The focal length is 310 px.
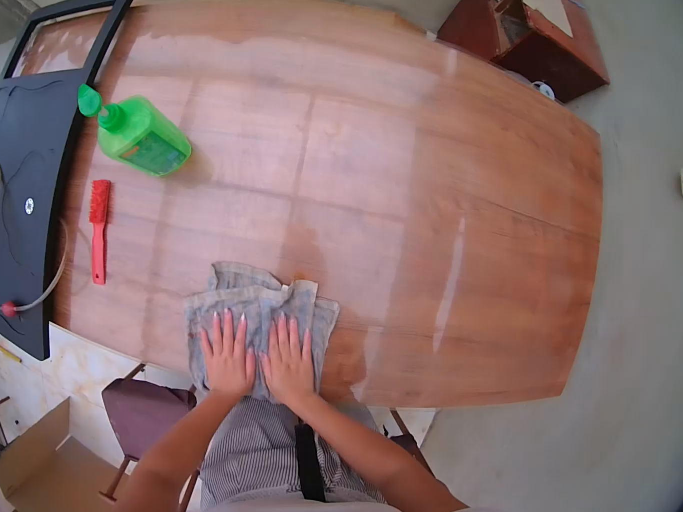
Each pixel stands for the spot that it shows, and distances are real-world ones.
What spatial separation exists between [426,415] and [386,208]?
1.33 m

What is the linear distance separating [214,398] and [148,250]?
0.973 feet

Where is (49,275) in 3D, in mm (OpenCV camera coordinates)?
(-614, 56, 430)

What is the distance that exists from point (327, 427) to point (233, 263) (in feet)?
1.08

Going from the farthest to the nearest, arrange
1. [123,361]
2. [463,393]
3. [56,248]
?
[123,361], [463,393], [56,248]

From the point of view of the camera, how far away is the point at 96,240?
46.0 cm

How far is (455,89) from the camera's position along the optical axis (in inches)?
22.33

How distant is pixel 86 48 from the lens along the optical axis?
14.63 inches

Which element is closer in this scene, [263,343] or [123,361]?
[263,343]

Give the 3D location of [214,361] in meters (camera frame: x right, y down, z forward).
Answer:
(-0.226, 0.198, 0.504)

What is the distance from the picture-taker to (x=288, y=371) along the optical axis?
523 mm

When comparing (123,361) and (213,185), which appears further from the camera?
(123,361)

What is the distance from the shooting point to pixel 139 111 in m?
0.30

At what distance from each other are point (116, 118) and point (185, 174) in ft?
0.78

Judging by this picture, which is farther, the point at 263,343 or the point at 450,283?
the point at 450,283

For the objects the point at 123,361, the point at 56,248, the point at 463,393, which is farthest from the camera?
the point at 123,361

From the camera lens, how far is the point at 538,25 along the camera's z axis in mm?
536

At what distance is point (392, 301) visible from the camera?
56.8 centimetres

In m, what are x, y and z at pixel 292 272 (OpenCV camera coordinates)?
(-0.086, 0.030, 0.541)

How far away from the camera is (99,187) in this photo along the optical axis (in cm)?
44.5

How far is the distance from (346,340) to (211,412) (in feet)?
0.91

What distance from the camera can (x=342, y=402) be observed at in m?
0.58

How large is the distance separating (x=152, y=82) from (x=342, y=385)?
73.0 cm
